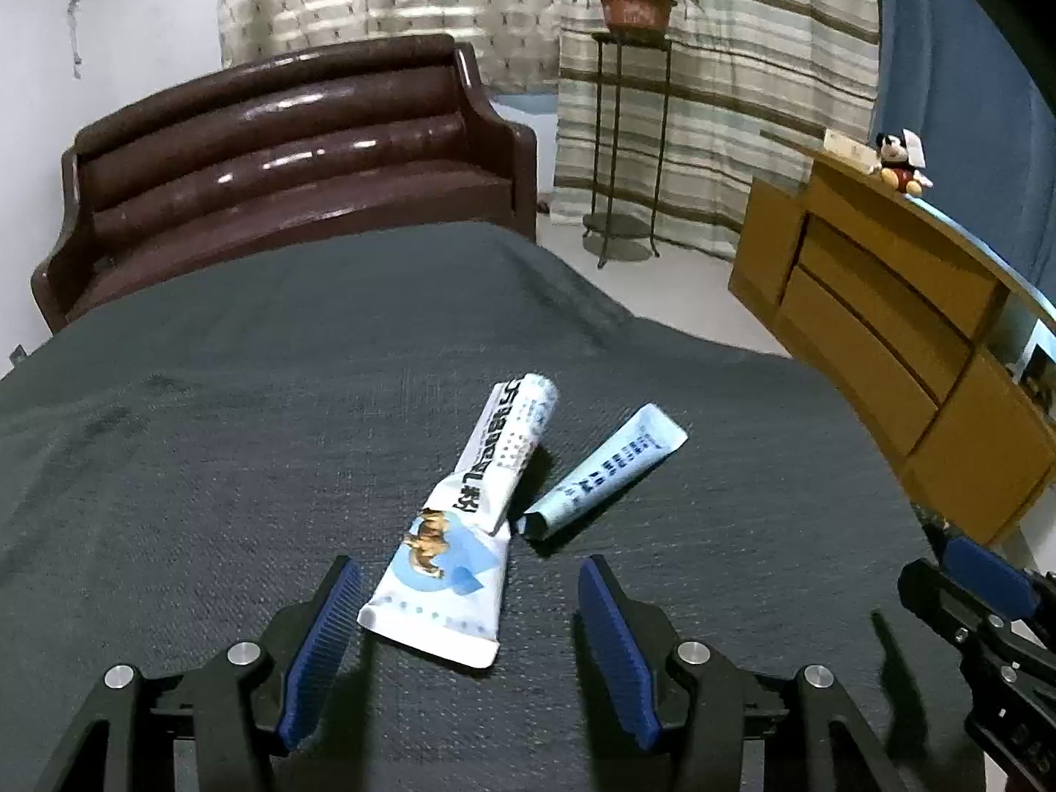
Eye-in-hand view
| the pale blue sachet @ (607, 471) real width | 16 mm. |
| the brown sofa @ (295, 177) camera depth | 1433 mm. |
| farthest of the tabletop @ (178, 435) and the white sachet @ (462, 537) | The tabletop. |
